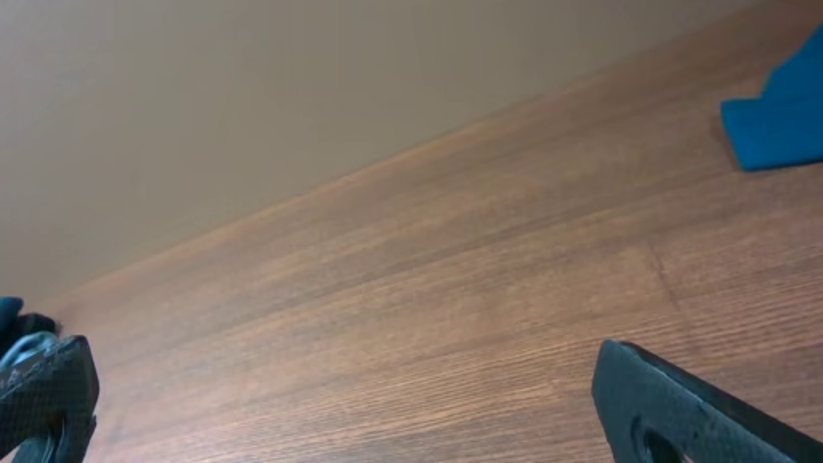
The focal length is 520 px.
Q: How far are the gripper fingertips from the cloth at (804, 125)? Write numbers in words.
A: Thirty-nine centimetres
